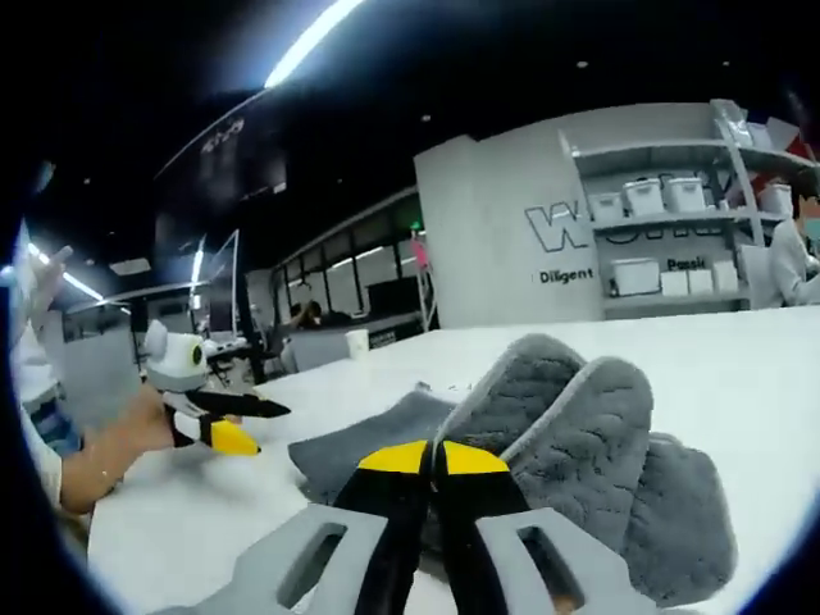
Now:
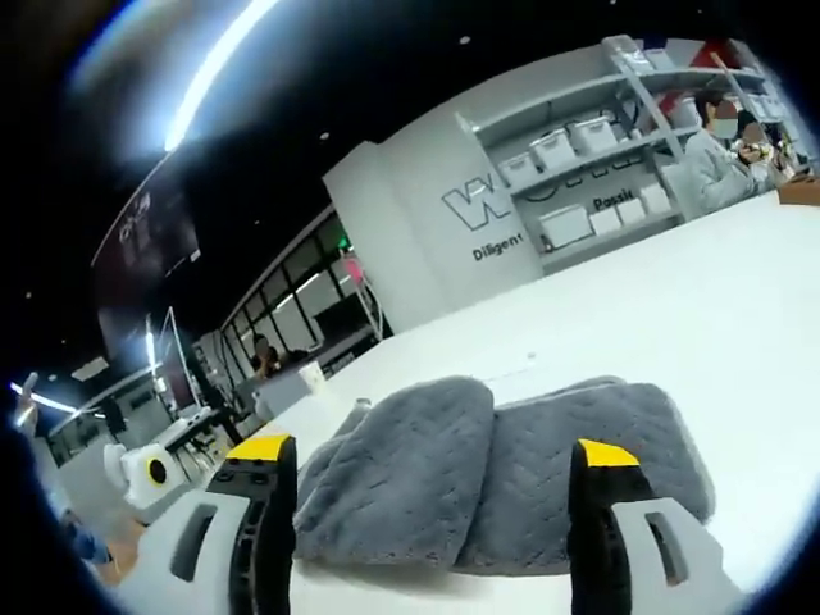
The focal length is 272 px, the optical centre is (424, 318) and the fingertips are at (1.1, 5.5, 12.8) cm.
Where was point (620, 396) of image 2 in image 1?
[680, 457]
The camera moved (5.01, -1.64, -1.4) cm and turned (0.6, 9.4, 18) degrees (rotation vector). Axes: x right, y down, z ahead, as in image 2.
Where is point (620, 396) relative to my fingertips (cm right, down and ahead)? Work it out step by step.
In image 1: (680, 457)
Lens distortion: too large to triangulate
Depth by eye ≈ 17.3 cm
Right of the camera ≈ 16.0 cm
Down from the camera ≈ 6.4 cm
From the fingertips = (right, down, depth) - fingertips = (16.0, 6.4, 17.3) - (1.1, 5.5, 12.8) = (14.9, 0.9, 4.5) cm
Between the fingers? no
